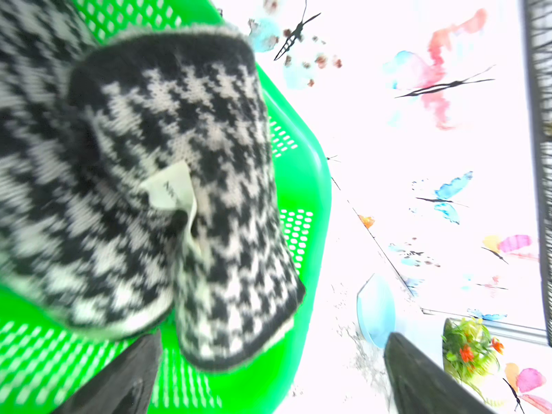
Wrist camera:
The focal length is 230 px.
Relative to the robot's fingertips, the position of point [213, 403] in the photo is lower.
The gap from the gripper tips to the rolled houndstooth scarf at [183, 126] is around 10.1 cm.
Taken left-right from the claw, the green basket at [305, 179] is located 4.5 cm to the right.
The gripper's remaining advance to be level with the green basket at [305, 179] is 19.3 cm.
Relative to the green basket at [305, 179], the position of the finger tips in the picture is lower.
